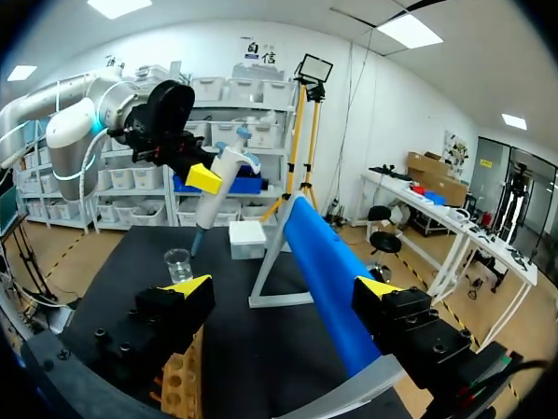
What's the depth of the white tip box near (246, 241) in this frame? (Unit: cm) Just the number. 55.7
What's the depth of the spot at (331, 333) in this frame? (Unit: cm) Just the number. 14.8
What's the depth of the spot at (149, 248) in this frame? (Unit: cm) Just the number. 54.8
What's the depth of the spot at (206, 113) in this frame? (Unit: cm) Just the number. 188.6
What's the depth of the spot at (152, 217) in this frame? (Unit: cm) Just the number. 161.7
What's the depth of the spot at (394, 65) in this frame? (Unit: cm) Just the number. 205.3
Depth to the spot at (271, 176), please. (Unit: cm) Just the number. 238.3
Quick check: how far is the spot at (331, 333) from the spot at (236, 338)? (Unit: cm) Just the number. 26.4
